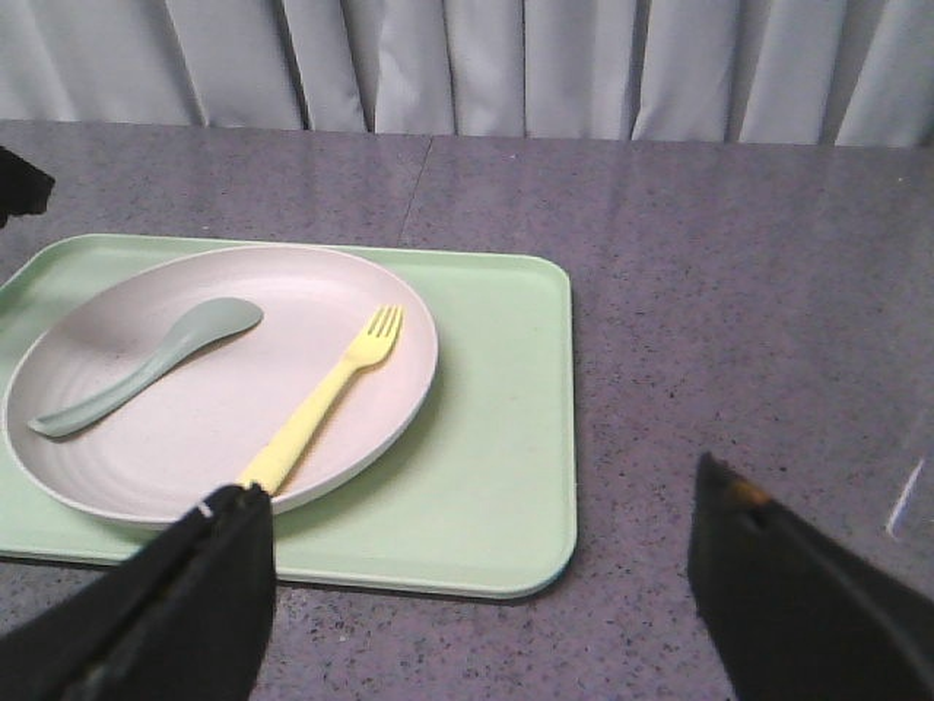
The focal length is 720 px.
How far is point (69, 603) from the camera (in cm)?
8.0
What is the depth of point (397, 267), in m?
0.516
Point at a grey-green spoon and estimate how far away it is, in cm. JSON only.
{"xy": [222, 317], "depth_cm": 44.4}
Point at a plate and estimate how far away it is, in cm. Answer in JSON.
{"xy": [183, 438], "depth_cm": 38.4}
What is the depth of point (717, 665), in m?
0.290
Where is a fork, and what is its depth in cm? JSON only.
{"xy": [374, 342], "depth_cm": 43.5}
